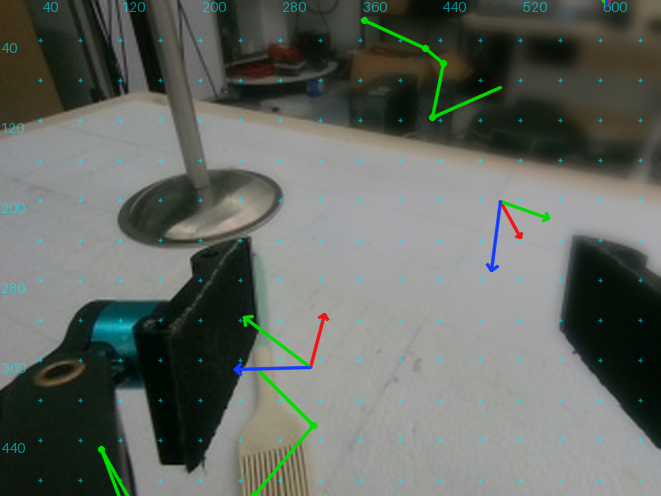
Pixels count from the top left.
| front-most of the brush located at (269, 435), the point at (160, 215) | the brush located at (269, 435) |
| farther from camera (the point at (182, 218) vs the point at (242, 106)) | the point at (242, 106) |
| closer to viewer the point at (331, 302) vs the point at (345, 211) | the point at (331, 302) |
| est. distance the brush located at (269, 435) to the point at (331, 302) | 10 cm |
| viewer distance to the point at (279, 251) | 36 cm |
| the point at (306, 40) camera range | 341 cm |
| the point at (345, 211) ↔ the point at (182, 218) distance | 14 cm |
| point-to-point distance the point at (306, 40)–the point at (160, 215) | 338 cm |
